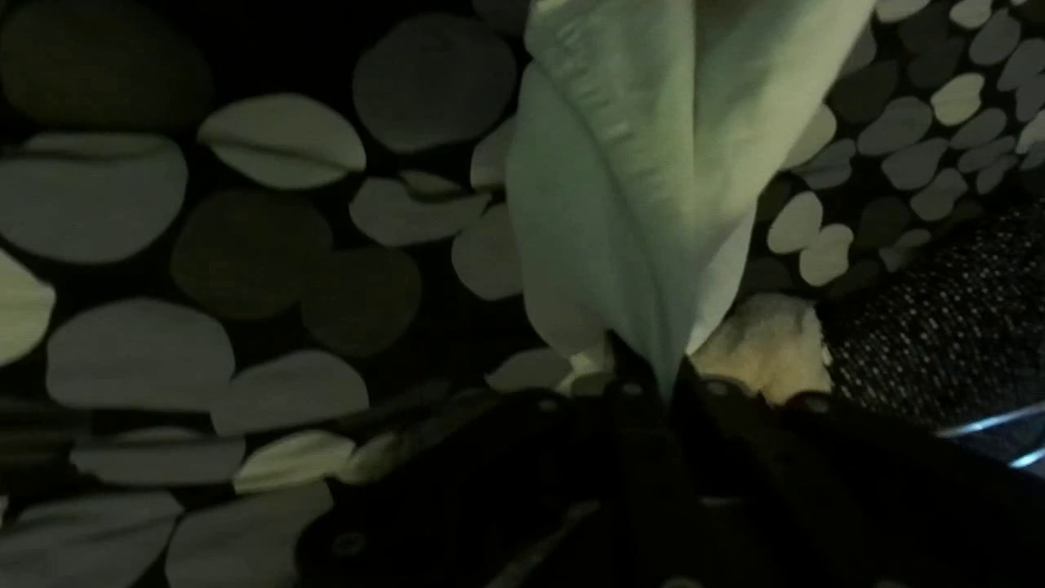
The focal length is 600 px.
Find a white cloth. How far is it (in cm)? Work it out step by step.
Pixel: (676, 84)
Opposite edges: (522, 82), (756, 195)
Size in the image = √((756 − 522)² + (195 − 82)²) = 260 px
Actual size ≈ 6.5 cm
Depth = focal length × actual size ÷ size in the image = 600 × 6.5 ÷ 260 = 15.0 cm
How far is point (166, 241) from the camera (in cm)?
31.4
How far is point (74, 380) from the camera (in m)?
0.338
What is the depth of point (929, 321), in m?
0.522
